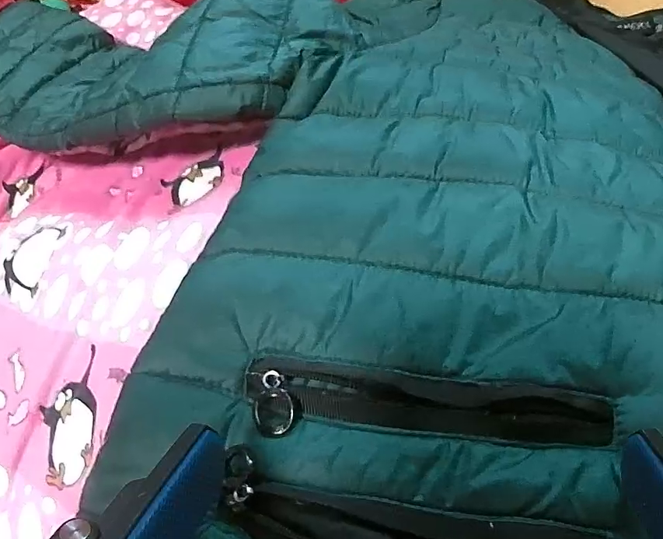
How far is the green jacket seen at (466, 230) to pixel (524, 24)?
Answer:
About 22.4 cm, straight-line.
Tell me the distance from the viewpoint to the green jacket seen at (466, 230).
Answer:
About 16.7 cm from the camera.
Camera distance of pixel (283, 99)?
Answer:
Estimated at 23.0 cm.
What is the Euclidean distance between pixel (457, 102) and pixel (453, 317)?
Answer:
My estimate is 12.2 cm.
